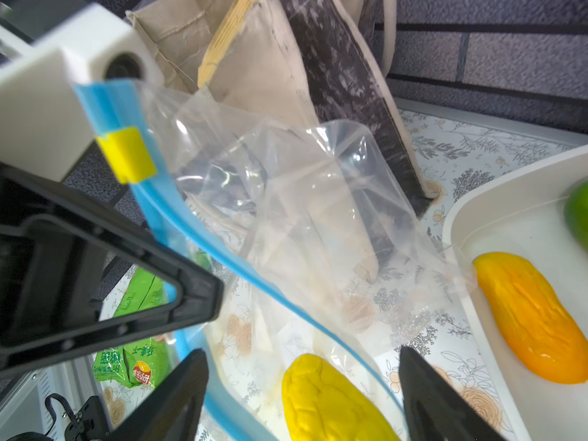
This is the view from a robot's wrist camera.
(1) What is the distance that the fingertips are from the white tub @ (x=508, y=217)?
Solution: 13.3 in
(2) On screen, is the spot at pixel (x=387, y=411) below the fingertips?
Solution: yes
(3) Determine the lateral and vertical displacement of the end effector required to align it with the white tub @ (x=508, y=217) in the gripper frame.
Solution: right 10.1 in, down 1.9 in
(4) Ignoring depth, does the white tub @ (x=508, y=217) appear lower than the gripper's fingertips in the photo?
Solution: no
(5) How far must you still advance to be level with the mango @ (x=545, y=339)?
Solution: 3.7 in
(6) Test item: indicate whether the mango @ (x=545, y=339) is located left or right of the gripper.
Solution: right
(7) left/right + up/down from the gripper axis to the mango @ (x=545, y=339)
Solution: right 8.6 in, down 4.0 in
